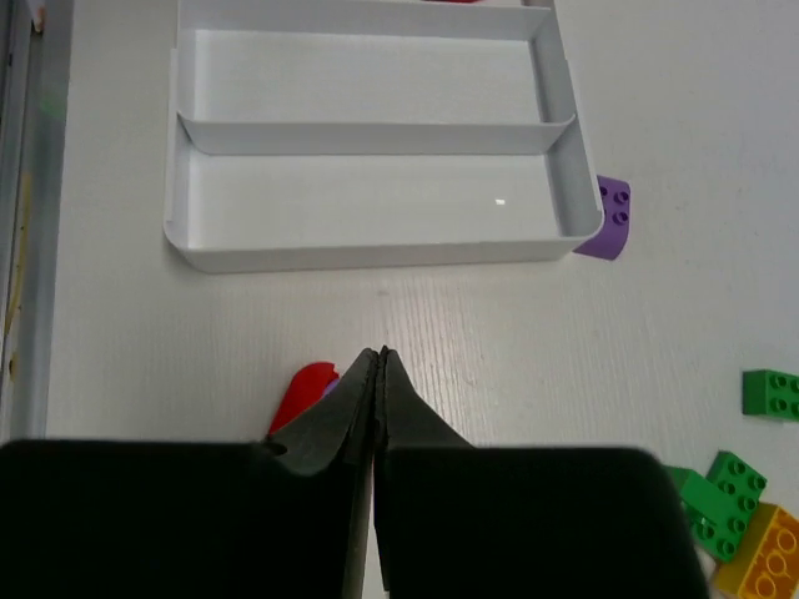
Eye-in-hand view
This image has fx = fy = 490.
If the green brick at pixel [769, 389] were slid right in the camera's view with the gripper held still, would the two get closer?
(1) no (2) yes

1

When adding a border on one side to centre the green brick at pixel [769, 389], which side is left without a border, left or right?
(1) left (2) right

1

